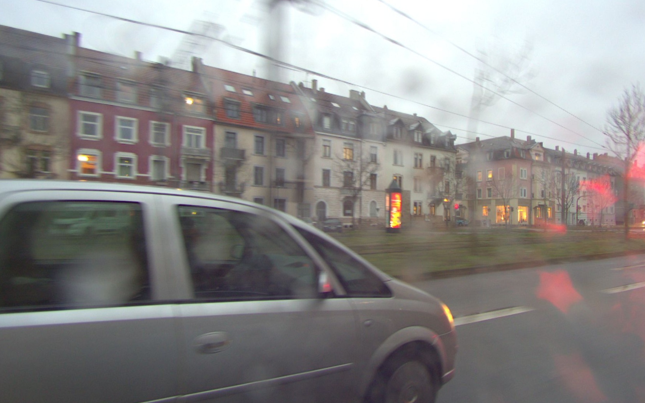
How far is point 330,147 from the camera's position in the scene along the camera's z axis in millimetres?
47449

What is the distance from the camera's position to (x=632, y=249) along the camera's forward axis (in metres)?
15.5

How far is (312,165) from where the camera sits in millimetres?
7899

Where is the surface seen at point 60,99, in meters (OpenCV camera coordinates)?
(-21.68, -8.17, 32.90)

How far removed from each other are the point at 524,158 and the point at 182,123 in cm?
6142

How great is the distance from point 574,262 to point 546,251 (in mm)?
1006

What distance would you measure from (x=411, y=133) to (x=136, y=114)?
118 feet

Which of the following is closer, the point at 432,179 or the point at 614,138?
the point at 614,138

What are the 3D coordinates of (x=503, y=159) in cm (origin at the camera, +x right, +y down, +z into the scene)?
(3461, -762, 7106)

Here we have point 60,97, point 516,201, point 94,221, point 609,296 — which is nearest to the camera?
point 94,221

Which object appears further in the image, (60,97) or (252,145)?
(252,145)

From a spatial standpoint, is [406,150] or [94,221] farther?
[406,150]

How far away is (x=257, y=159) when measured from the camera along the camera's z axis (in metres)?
42.1

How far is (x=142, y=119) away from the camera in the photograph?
3612 cm

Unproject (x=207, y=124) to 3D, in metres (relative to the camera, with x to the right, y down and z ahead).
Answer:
(-11.52, -7.44, 39.23)

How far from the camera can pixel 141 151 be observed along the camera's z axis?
36.0 metres

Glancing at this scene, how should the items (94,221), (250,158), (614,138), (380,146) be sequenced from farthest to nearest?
(380,146), (250,158), (614,138), (94,221)

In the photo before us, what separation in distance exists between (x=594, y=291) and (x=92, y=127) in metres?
37.9

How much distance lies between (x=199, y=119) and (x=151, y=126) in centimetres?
445

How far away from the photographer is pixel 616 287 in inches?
288

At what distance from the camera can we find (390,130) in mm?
52777

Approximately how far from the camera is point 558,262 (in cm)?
1126

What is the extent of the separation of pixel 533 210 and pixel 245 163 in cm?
5873
